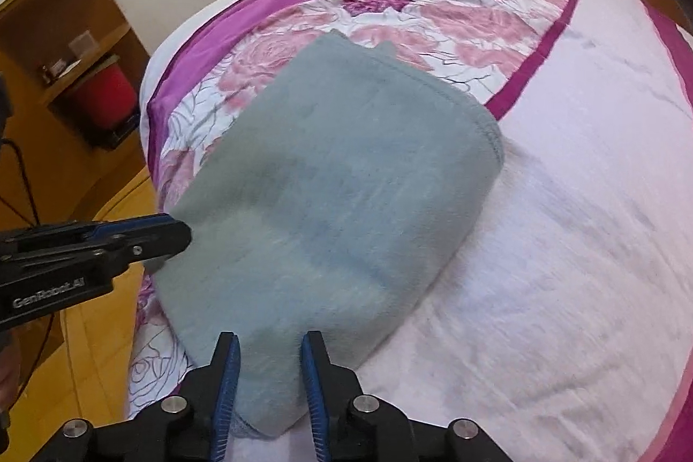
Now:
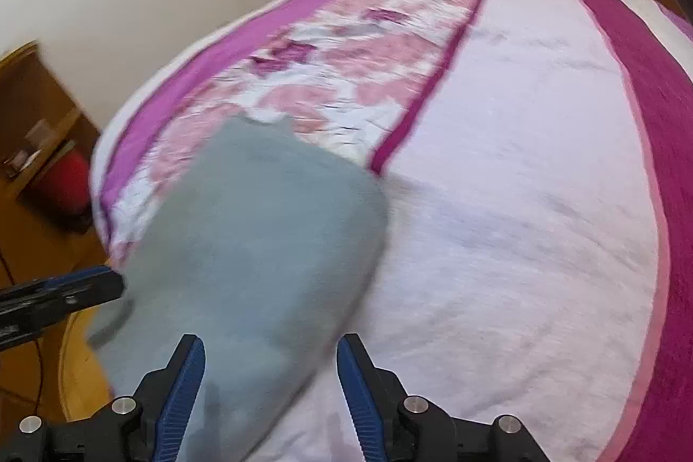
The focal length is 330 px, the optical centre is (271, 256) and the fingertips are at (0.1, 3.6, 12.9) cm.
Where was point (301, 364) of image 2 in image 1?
[399, 306]
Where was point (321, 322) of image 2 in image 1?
[426, 262]
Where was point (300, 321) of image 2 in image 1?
[405, 257]
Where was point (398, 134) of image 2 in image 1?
[501, 99]
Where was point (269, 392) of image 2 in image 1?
[359, 335]
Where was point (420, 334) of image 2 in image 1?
[513, 301]
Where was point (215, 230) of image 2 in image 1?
[306, 145]
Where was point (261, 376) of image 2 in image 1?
[356, 314]
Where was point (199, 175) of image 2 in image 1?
[288, 86]
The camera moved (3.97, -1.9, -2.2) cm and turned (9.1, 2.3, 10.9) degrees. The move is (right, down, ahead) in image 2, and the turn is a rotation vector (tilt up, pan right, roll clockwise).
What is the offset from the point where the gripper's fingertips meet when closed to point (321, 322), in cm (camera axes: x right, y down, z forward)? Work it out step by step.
In image 1: (426, 262)
Lens distortion: too large to triangulate
Estimated depth: about 15.4 cm
Right of the camera = (x - centre x) * depth / focal length = (321 - 271) * 15.4 / 330 = 2.3 cm
Down from the camera = (y - centre y) * depth / focal length = (322 - 256) * 15.4 / 330 = 3.1 cm
Offset = (right, down, depth) - fingertips = (2.3, 3.1, 15.4) - (0.1, 3.6, 12.9) = (2.2, -0.5, 2.5) cm
If I closed now, would that point be between the fingertips? no
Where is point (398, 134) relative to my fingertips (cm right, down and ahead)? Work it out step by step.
In image 1: (501, 99)
Lens distortion: too large to triangulate
Estimated depth: about 21.4 cm
Right of the camera: about 9.2 cm
Down from the camera: about -8.9 cm
Offset = (right, down, depth) - fingertips = (9.2, -8.9, 21.4) - (0.1, 3.6, 12.9) = (9.1, -12.5, 8.5) cm
If I closed now, would that point be between the fingertips? no
